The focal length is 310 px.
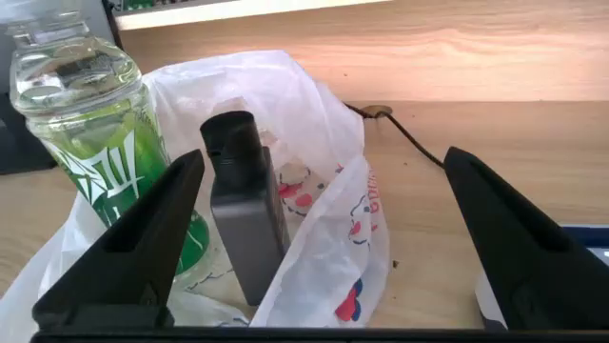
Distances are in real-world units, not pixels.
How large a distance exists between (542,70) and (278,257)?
44.9cm

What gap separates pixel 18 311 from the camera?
20.1 cm

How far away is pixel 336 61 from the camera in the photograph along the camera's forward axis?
1.601 ft

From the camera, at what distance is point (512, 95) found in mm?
444

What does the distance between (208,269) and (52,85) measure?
0.556ft

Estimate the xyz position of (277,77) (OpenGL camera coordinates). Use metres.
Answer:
(-0.025, 0.089, -0.295)

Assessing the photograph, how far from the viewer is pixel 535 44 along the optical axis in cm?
40.2

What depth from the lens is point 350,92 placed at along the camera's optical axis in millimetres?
509

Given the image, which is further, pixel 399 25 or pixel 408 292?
pixel 399 25

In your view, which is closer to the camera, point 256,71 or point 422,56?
point 256,71

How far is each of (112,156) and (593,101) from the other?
55.6cm

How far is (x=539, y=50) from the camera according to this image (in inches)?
15.94

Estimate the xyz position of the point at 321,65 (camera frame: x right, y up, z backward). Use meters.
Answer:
(0.026, 0.169, -0.497)

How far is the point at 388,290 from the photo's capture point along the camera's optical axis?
9.41 inches

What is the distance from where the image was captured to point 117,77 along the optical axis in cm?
15.0

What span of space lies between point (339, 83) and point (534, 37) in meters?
0.262

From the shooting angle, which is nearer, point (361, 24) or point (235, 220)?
point (235, 220)

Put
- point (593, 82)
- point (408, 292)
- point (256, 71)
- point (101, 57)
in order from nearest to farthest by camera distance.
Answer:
1. point (101, 57)
2. point (408, 292)
3. point (256, 71)
4. point (593, 82)

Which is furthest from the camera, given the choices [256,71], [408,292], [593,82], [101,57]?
[593,82]

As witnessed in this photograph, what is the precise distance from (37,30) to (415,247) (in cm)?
28.5

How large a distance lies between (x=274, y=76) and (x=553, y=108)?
1.301ft

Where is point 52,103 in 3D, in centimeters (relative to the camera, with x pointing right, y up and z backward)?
(-11.9, 3.3, -14.7)

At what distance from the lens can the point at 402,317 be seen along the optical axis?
22.1 centimetres
